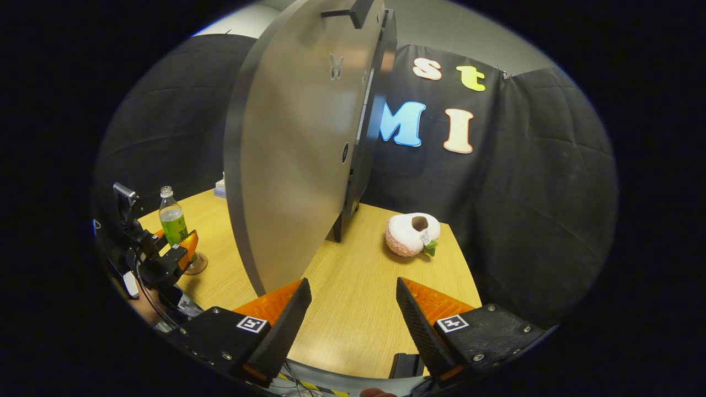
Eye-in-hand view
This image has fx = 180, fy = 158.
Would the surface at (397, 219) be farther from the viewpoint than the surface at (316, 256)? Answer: Yes
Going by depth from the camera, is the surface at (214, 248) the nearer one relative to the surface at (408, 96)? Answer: Yes
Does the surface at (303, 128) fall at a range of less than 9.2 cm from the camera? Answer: No
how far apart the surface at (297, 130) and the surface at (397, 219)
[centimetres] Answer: 45.9 cm
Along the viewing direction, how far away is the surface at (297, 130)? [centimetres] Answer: 13.2 cm
